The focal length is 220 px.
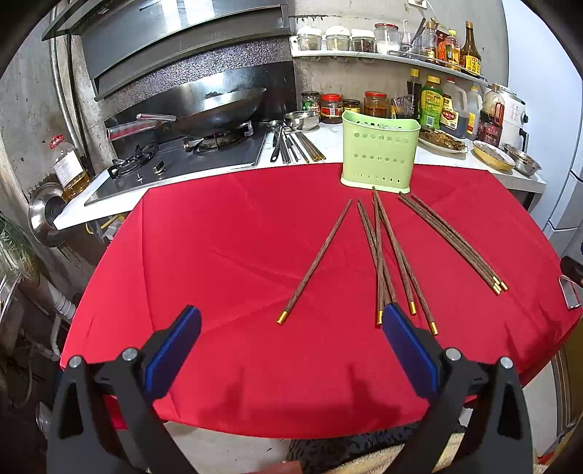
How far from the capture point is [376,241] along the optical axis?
1.006 feet

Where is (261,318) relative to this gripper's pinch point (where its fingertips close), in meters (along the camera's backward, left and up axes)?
(-0.119, 0.034, -0.050)

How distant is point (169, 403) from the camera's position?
0.175 m

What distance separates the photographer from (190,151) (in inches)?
25.77

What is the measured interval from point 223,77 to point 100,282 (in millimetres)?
812

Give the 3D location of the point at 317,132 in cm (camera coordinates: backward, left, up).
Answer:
(-68.6, -8.9, 37.9)

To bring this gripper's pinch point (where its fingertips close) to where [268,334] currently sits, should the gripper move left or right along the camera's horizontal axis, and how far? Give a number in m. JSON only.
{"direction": "left", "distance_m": 0.025}

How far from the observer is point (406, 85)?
652 millimetres

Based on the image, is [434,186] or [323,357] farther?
[434,186]

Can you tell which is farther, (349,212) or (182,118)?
(182,118)

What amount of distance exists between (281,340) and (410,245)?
22.6cm

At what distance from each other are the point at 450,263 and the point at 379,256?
119 mm

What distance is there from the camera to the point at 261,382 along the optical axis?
197 millimetres

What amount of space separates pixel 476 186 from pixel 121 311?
77.2cm

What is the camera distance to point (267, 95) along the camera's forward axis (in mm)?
732

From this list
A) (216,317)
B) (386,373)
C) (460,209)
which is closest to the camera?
(386,373)

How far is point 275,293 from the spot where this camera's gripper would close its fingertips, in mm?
145

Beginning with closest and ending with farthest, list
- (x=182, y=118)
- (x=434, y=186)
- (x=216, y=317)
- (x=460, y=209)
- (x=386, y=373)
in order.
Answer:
(x=386, y=373)
(x=216, y=317)
(x=460, y=209)
(x=434, y=186)
(x=182, y=118)

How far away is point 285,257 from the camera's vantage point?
31.1 cm

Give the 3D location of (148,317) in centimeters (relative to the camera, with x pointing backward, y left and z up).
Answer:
(-25.5, 19.7, -9.9)

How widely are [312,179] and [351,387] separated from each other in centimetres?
38.3

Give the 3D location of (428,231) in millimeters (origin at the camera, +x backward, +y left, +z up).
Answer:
(-317, -224, 22)

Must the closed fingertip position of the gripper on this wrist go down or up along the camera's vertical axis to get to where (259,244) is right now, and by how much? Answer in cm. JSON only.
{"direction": "up", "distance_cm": 3.7}

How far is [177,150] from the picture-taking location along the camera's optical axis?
2.345 feet

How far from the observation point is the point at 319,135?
0.668 meters

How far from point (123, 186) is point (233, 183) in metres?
0.450

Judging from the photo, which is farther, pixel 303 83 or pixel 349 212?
pixel 303 83
